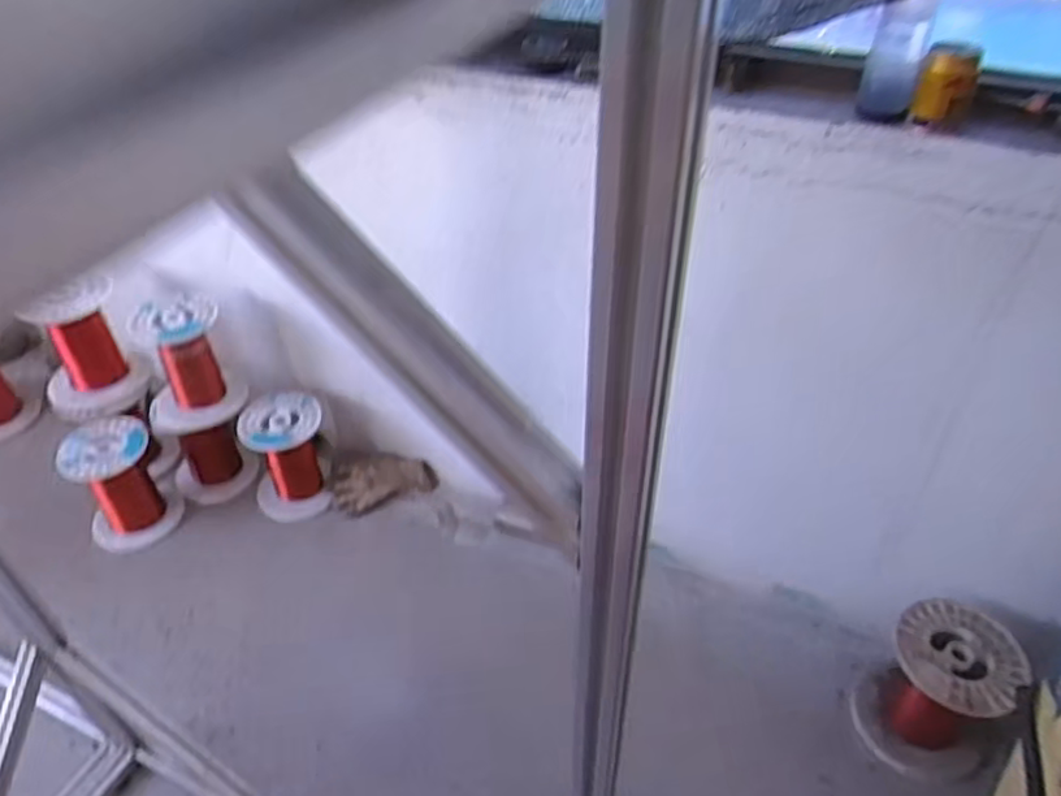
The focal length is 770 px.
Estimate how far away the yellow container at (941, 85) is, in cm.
94.0
